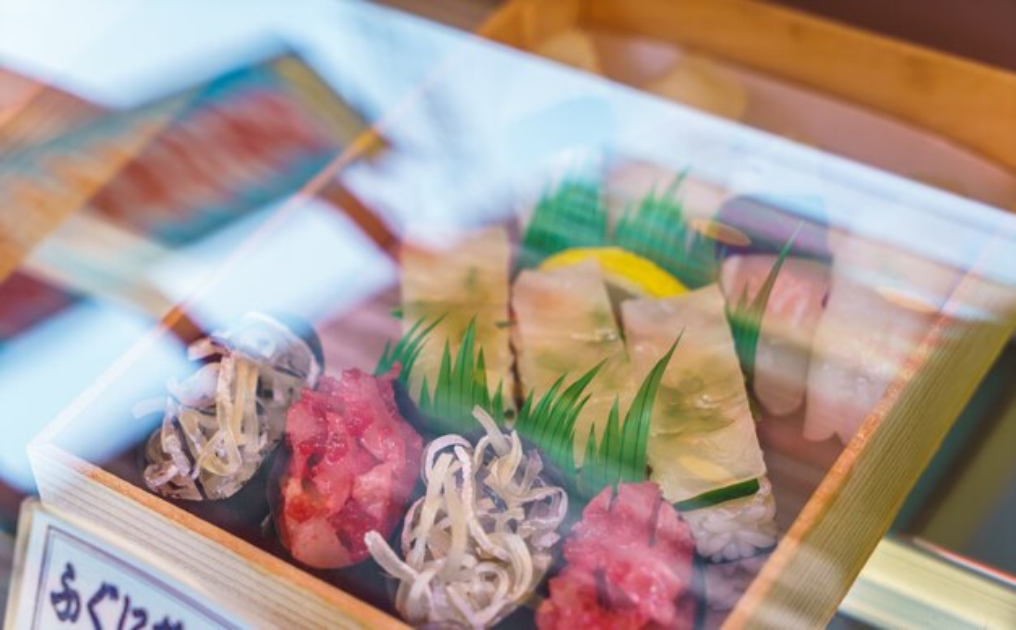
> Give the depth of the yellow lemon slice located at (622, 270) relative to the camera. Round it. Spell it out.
Twenty-two inches
